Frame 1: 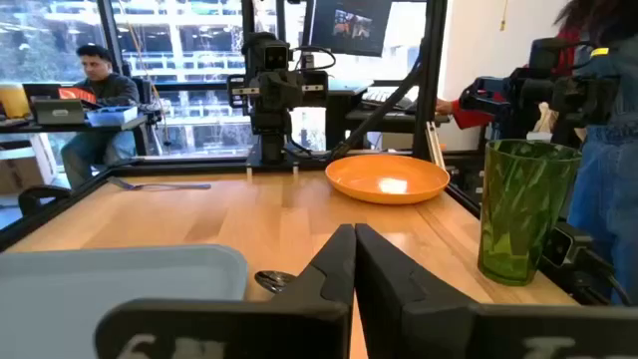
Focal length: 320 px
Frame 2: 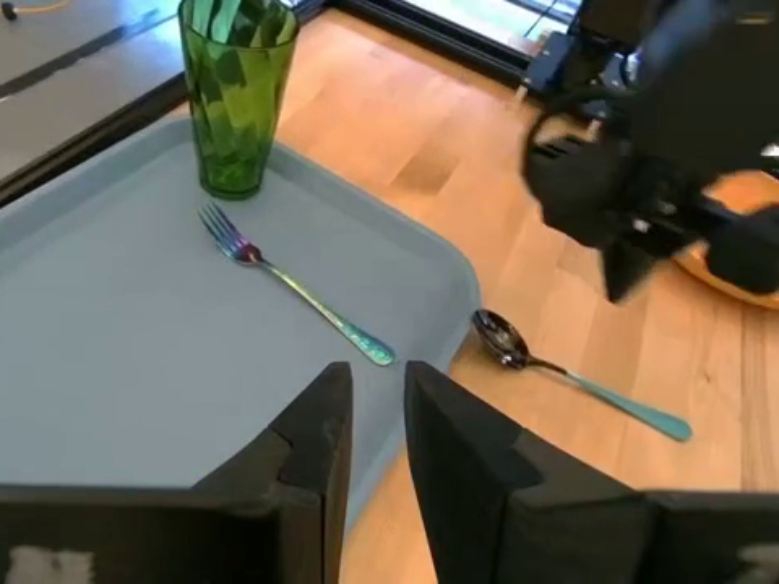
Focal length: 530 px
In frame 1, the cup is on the right.
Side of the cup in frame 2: left.
